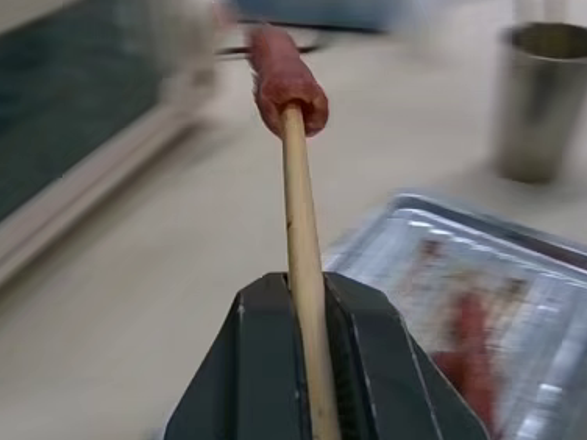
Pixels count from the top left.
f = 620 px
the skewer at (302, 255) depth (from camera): 9.7 cm
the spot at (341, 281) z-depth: 9.0 cm
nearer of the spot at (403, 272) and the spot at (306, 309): The spot at (306, 309)
